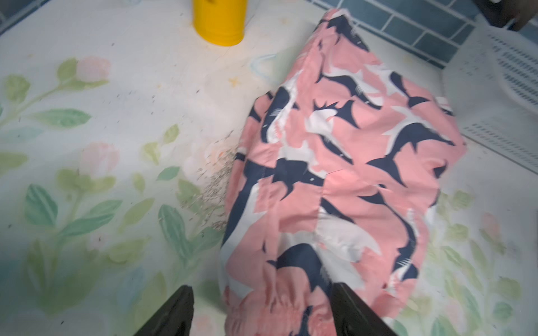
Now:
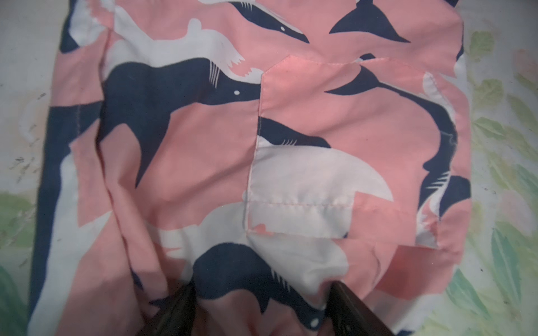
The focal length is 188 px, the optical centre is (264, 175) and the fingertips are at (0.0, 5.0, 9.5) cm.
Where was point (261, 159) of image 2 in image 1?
[322, 218]
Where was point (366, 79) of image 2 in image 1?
[379, 197]
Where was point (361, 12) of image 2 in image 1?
[385, 161]
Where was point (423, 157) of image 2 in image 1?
[398, 245]
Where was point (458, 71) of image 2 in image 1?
[428, 213]
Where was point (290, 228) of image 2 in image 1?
[333, 250]
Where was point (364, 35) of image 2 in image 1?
[384, 173]
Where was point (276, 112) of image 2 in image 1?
[330, 197]
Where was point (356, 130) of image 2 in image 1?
[369, 221]
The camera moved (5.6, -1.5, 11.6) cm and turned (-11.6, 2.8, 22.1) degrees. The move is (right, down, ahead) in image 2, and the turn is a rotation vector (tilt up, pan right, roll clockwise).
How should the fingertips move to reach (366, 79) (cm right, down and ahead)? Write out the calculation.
In image 1: (379, 197)
Lens distortion: small, but non-square pixels can throw off triangulation
Depth by eye ≈ 12.1 cm
Right of the camera ≈ 6.6 cm
Down from the camera ≈ -5.9 cm
Offset = (right, down, depth) - fingertips = (6.6, -5.9, 12.1) - (0.0, 5.0, 9.5) = (6.6, -10.9, 2.6) cm
Is that point where the fingertips would close? no
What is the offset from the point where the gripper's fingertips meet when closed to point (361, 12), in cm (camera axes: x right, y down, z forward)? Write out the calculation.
In image 1: (385, 161)
Lens distortion: small, but non-square pixels can throw off triangulation
Depth by eye ≈ 14.4 cm
Right of the camera ≈ 7.4 cm
Down from the camera ≈ -11.8 cm
Offset = (right, down, depth) - fingertips = (7.4, -11.8, 14.4) - (0.0, 5.0, 9.5) = (7.4, -16.8, 4.9) cm
Is that point where the fingertips would close? no
